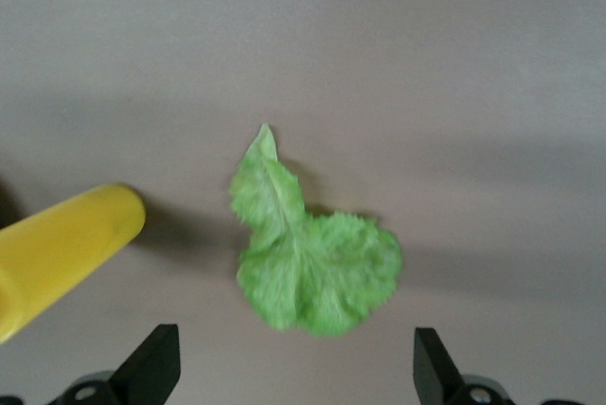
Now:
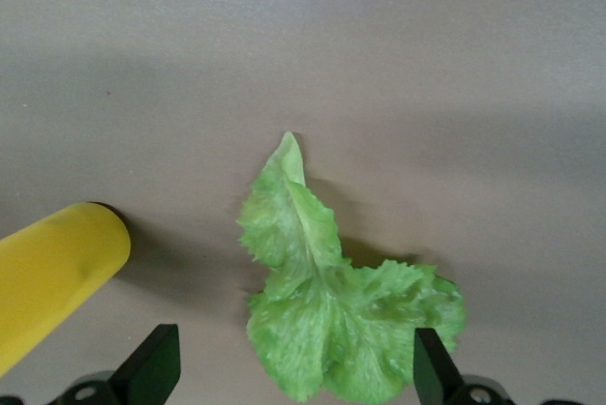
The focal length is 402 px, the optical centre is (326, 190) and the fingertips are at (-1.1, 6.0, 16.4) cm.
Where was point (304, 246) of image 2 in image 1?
[278, 208]
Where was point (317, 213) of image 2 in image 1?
[286, 181]
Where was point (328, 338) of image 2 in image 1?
[299, 282]
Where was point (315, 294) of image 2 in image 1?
[288, 246]
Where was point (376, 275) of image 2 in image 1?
[330, 223]
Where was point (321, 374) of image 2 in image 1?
[294, 309]
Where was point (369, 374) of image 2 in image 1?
[331, 308]
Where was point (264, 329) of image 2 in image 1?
[249, 274]
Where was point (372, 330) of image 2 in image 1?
[332, 274]
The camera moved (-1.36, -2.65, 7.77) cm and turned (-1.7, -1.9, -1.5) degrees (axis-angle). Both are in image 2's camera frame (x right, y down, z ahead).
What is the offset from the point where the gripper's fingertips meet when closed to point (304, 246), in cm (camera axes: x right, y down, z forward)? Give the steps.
In image 1: (278, 208)
Lens distortion: small
Corrected for the turn = (278, 208) rotated by (1.7, 1.9, 1.5) degrees = (291, 195)
Disparity in y = 195 − 246 = -51 px
Pixels from centre = 195 − 190 = 5 px
Depth = (focal length × move down − pixels from centre × move ahead) ÷ disparity = (402 × (-2.65) − 5 × 7.77) ÷ (-51) = (-1065.3 − 38.85) ÷ (-51) = -1104.15 ÷ (-51) = 21.7 cm
Right of the camera = (x − centre x) × depth ÷ focal length = (304 − 326) × 21.7 ÷ 402 = -1.2 cm
Down from the camera = (y − centre y) × depth ÷ focal length = (246 − 190) × 21.7 ÷ 402 = 3.0 cm
From the fingertips = (right, down, depth) − fingertips = (-1.2, 3.0, 21.7) − (-1.1, 6.0, 16.4) = (-0.1, -3.0, 5.3) cm
Would closing now pinch that exact spot? no
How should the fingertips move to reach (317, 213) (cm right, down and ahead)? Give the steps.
In image 1: (286, 181)
Lens distortion: small
Corrected for the turn = (286, 181) rotated by (1.7, 1.9, 1.5) degrees = (300, 168)
Disparity in y = 168 − 213 = -45 px
Pixels from centre = 168 − 190 = -22 px
Depth = (focal length × move down − pixels from centre × move ahead) ÷ disparity = (402 × (-2.65) − (-22) × 7.77) ÷ (-45) = (-1065.3 − (-170.94)) ÷ (-45) = -894.36 ÷ (-45) = 19.9 cm
Right of the camera = (x − centre x) × depth ÷ focal length = (317 − 326) × 19.9 ÷ 402 = -0.4 cm
Down from the camera = (y − centre y) × depth ÷ focal length = (213 − 190) × 19.9 ÷ 402 = 1.1 cm
From the fingertips = (right, down, depth) − fingertips = (-0.4, 1.1, 19.9) − (-1.1, 6.0, 16.4) = (0.7, -4.9, 3.5) cm
Would closing now pinch that exact spot? no
